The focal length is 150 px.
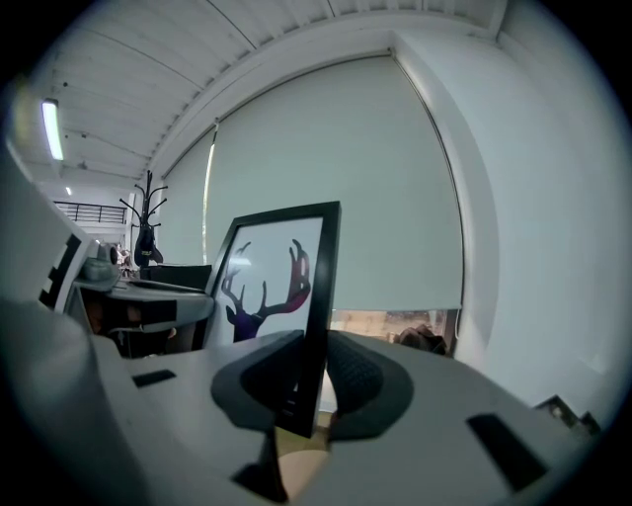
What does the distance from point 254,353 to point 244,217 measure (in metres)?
0.152

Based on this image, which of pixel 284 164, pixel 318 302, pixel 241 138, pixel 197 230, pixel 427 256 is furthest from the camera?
pixel 197 230

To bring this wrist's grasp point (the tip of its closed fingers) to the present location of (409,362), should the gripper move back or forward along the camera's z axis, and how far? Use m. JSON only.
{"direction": "back", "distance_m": 0.053}

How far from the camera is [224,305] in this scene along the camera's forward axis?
0.137 m

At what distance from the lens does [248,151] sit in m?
0.911

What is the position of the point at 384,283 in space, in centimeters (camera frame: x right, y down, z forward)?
(30.2, 13.0, 62.5)

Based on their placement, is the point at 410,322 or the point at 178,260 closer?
the point at 410,322

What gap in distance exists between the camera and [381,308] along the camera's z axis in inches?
24.68

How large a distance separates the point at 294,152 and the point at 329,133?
0.747 ft

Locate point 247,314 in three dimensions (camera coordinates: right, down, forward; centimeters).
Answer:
(-6.6, 5.8, 12.8)

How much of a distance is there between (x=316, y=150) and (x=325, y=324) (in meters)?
0.888

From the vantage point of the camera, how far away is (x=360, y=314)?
37.19 inches

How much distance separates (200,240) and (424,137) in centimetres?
169.9

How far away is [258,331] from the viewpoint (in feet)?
0.394

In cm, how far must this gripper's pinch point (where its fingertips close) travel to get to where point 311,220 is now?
9.3

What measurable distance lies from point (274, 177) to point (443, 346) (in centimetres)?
122.3

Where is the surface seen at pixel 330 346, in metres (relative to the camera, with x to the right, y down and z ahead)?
(0.010, 0.068, 0.099)

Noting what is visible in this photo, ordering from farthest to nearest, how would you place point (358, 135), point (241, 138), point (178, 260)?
point (178, 260)
point (241, 138)
point (358, 135)

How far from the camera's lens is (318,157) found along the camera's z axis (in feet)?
2.398

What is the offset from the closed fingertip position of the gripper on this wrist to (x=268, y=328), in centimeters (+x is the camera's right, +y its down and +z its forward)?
(-3.6, 1.2, 1.3)

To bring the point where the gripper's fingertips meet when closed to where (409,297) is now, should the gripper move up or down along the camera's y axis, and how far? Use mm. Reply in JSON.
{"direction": "down", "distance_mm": 142}

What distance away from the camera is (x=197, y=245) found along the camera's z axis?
3.664 ft

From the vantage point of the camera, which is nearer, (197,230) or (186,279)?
(186,279)

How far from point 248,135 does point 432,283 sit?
1517 millimetres

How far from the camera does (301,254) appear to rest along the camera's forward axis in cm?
13.4

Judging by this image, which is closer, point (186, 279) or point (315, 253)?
point (315, 253)

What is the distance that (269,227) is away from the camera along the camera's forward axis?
0.153 metres
